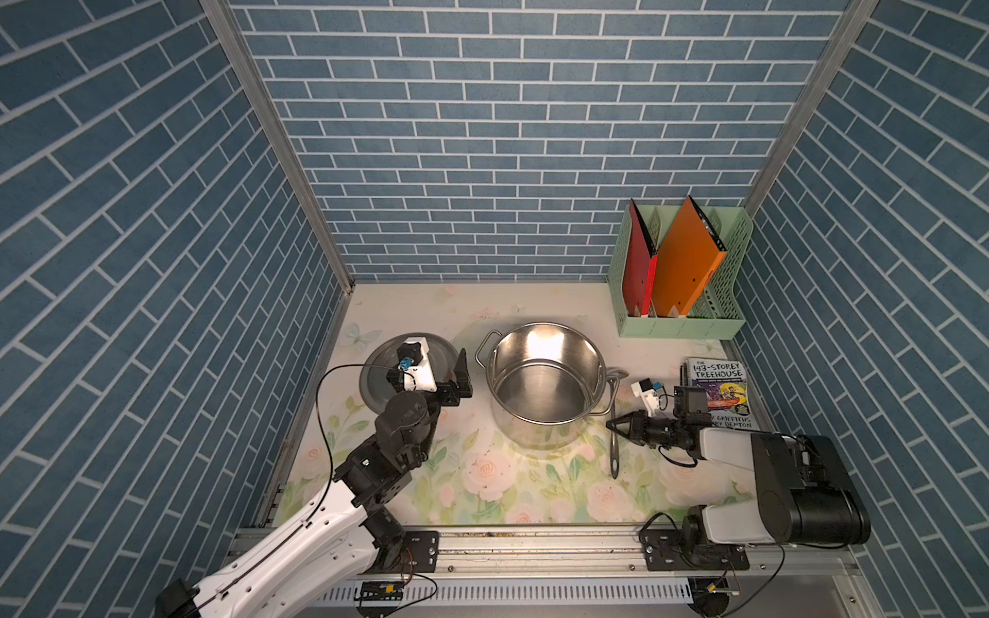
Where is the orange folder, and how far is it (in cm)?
(682, 258), 103.9 cm
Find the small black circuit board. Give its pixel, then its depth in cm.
(391, 591), 72.4 cm
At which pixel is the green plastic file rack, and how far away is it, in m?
(716, 312), 1.152 m
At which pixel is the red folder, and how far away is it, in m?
(642, 249), 0.888 m
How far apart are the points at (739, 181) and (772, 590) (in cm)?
92.4
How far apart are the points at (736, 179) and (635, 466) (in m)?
0.781
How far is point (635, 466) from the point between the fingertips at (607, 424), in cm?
10.8
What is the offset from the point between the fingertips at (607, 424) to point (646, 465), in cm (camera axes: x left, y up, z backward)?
-8.1, -8.7, 2.8
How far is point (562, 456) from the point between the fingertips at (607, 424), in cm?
13.0
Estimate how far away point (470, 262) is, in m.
1.209
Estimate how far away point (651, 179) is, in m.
0.991
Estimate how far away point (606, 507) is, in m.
0.811
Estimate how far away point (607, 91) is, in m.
0.830
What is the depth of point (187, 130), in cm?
65.3
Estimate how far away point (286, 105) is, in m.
0.848
